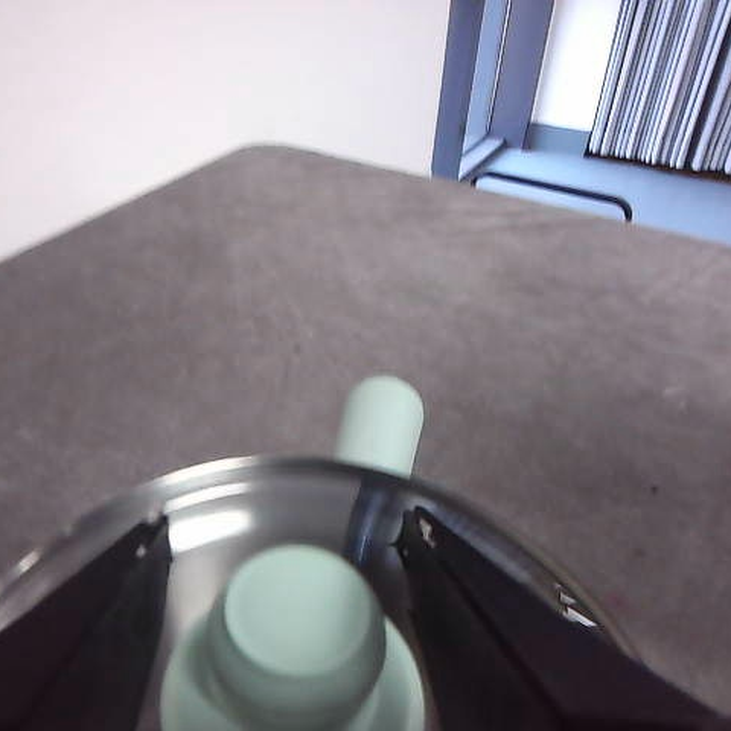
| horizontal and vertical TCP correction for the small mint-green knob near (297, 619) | 1 mm to the right, 12 mm down |
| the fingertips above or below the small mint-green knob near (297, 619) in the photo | above |
